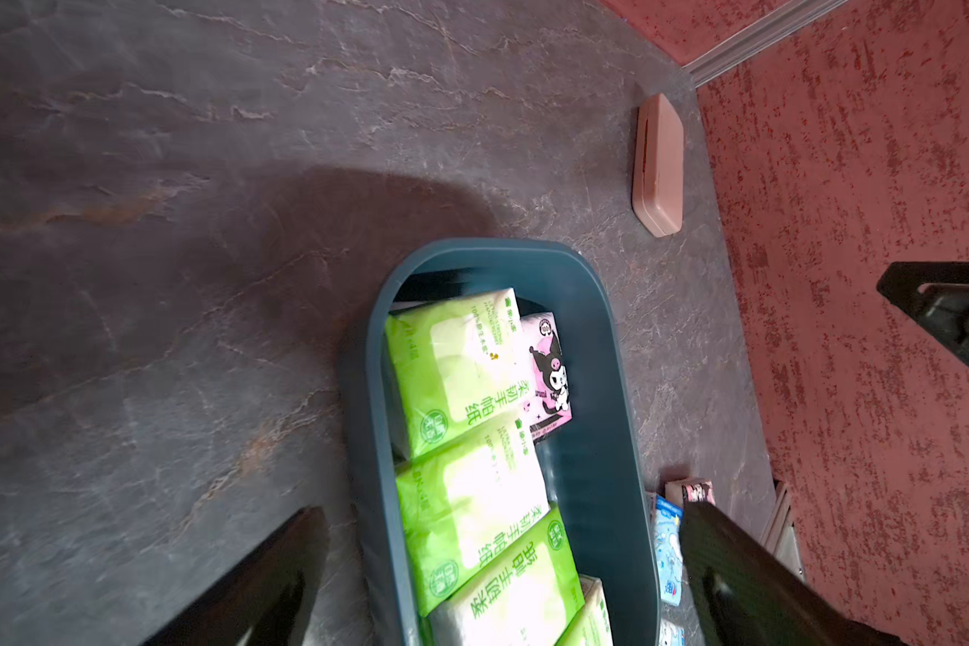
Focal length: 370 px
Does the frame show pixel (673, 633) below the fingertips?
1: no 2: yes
2
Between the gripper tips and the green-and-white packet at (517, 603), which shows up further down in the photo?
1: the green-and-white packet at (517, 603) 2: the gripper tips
1
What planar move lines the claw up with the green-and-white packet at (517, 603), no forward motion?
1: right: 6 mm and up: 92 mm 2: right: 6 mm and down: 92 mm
2
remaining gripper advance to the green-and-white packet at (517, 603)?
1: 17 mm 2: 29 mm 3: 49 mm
2
